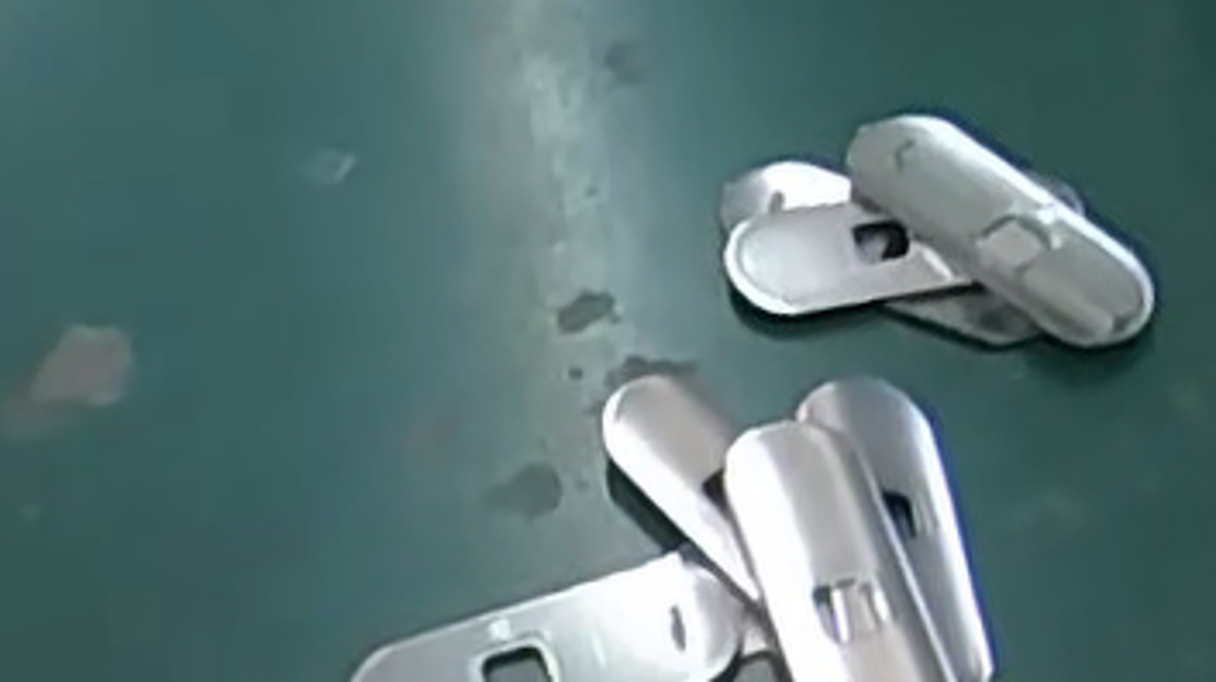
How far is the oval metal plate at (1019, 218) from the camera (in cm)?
28.9
